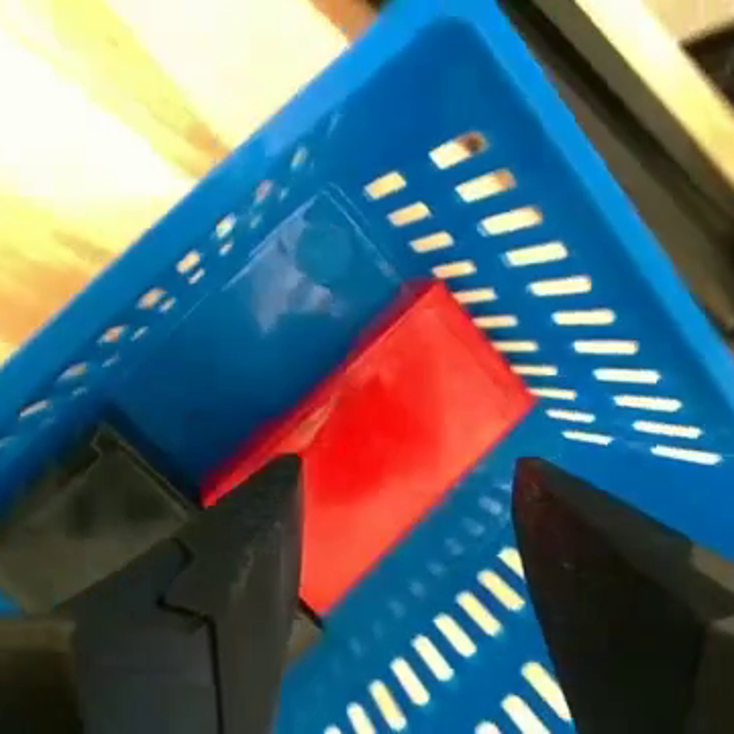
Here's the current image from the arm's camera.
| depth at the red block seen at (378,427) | 140 mm. |
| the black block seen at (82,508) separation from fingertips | 61 mm. |
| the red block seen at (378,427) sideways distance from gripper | Left: 4 mm. |
